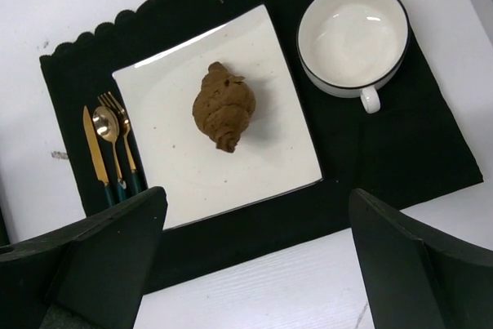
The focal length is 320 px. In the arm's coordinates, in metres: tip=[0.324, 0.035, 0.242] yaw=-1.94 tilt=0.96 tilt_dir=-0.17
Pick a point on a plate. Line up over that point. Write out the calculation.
Plate: at (268, 164)
Where the gripper would land: (315, 184)
Gap right in the image ~ -0.053 m
Gap up in the image ~ 0.021 m
Image right, in the arm's axes = (cos(yaw), sin(yaw)) = (cos(-1.94), sin(-1.94)) = (-0.361, -0.933)
Image up, in the arm's axes = (-sin(yaw), cos(yaw)) = (0.933, -0.361)
Move = gap right * image right + gap up * image up = -0.053 * (-0.361, -0.933) + 0.021 * (0.933, -0.361) = (0.039, 0.042) m
Goal = tip + move = (0.324, 0.035) + (0.039, 0.042) = (0.363, 0.077) m
Length of the move = sqrt(0.039**2 + 0.042**2) = 0.057 m
Lined up to begin with (within 0.02 m)? 0.057 >= 0.02, so no
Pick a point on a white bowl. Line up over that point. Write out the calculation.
White bowl: at (353, 33)
Where the gripper would land: (315, 184)
Gap right in the image ~ 0.041 m
Gap up in the image ~ 0.160 m
Image right, in the arm's axes = (cos(yaw), sin(yaw)) = (cos(-1.94), sin(-1.94)) = (-0.361, -0.933)
Image up, in the arm's axes = (-sin(yaw), cos(yaw)) = (0.933, -0.361)
Move = gap right * image right + gap up * image up = 0.041 * (-0.361, -0.933) + 0.160 * (0.933, -0.361) = (0.134, -0.096) m
Goal = tip + move = (0.324, 0.035) + (0.134, -0.096) = (0.458, -0.061) m
Length of the move = sqrt(0.134**2 + (-0.096)**2) = 0.165 m
Lined up to begin with (within 0.02 m)? 0.165 >= 0.02, so no
